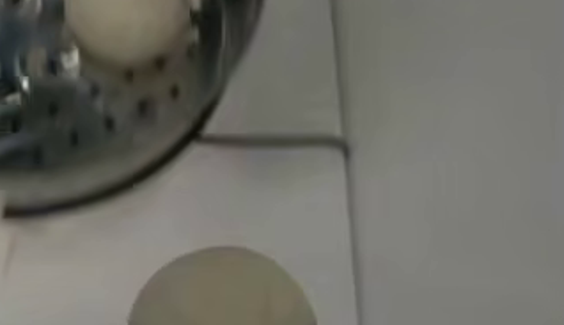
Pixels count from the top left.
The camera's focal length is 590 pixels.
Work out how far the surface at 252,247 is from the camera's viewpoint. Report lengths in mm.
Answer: That's 499 mm.
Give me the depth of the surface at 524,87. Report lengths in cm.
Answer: Somewhere near 68.5 cm.
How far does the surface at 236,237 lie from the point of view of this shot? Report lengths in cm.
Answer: Around 49.7 cm.
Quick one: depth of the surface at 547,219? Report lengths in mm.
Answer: 626 mm from the camera.
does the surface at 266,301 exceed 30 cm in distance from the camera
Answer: no
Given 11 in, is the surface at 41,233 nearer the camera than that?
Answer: no
